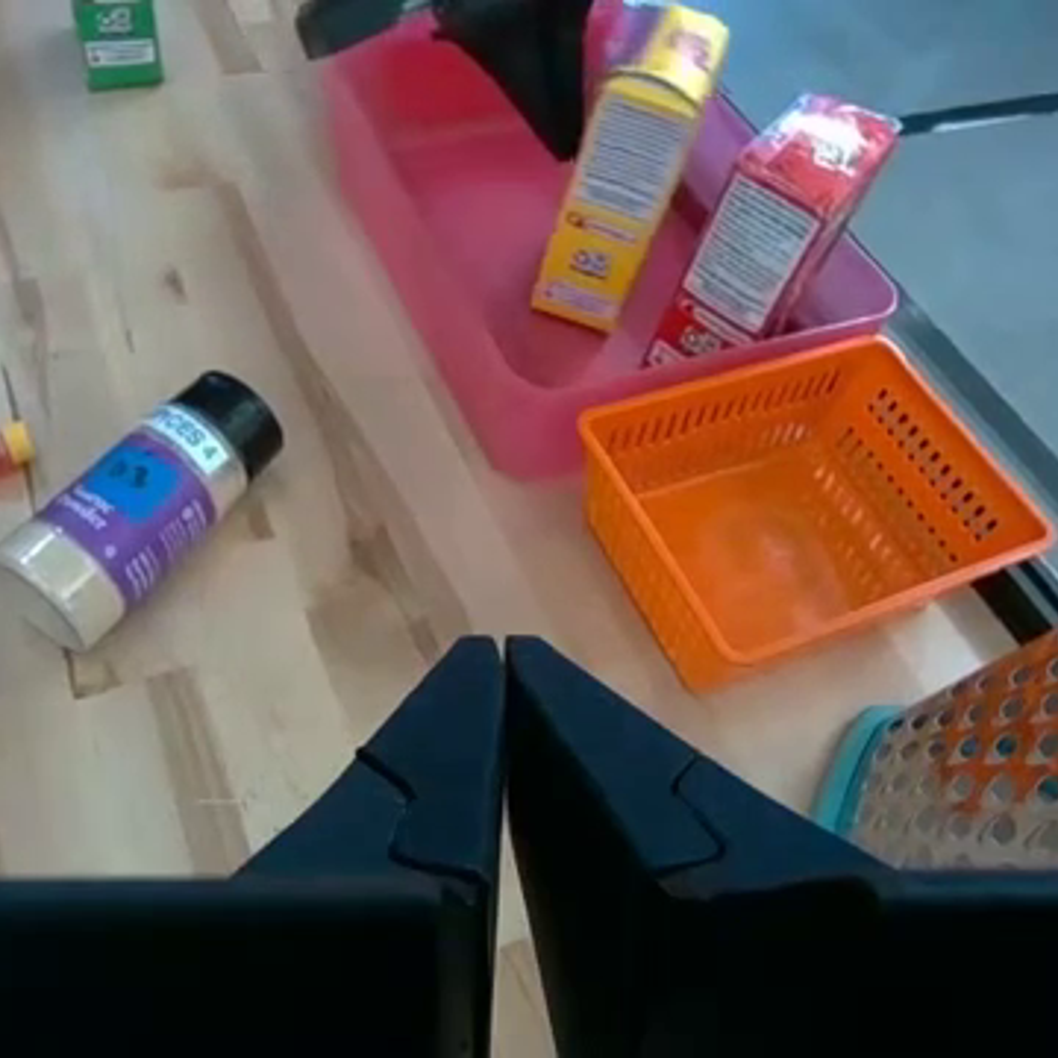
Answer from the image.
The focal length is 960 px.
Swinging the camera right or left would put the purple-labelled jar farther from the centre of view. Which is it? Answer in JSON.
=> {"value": "right"}
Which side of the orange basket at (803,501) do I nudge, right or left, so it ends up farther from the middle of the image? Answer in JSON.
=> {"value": "left"}
